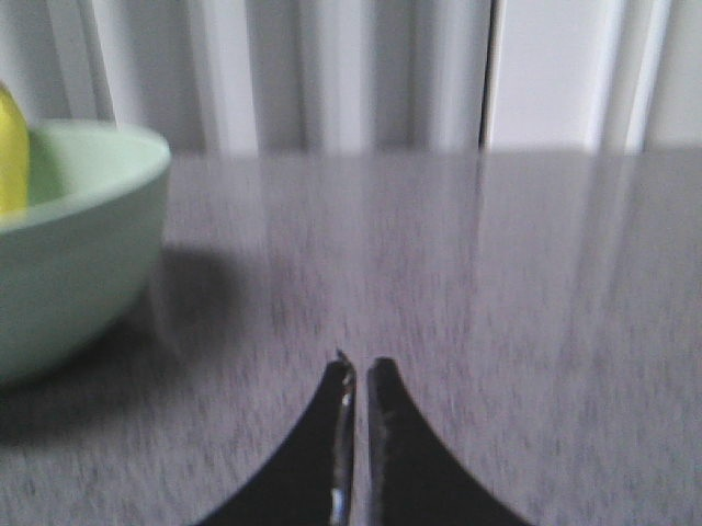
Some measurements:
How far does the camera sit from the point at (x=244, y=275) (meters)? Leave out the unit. 0.346
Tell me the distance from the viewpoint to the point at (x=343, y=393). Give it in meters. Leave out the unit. 0.096
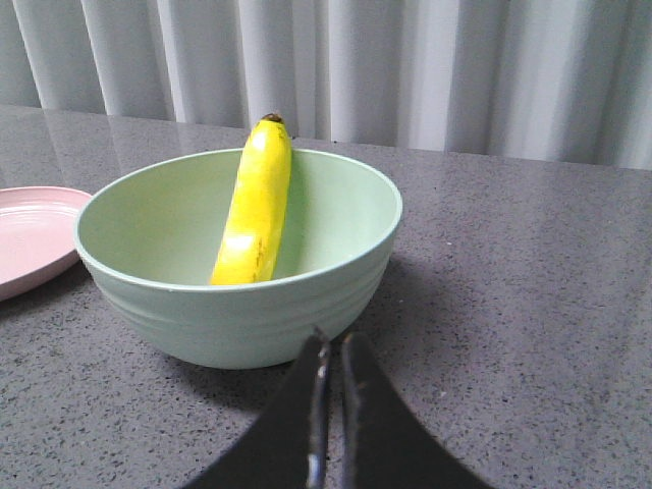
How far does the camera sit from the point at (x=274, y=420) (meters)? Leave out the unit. 0.079
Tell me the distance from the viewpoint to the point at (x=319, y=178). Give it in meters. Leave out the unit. 0.389
